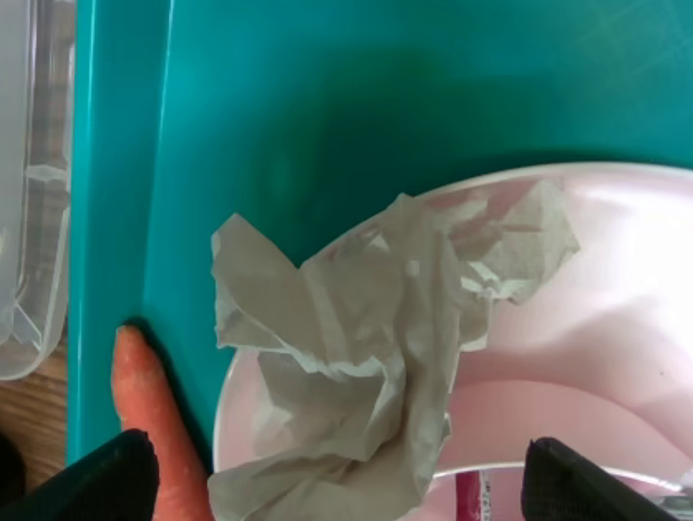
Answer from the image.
Query: Which side should I shove the pink plate near (680, 359) from, right or left, so it slides out of the frame across the more distant side edge?
Result: right
Query: Would the pink plate near (680, 359) appear on the right or left if this photo were shown mirrored?
Result: left
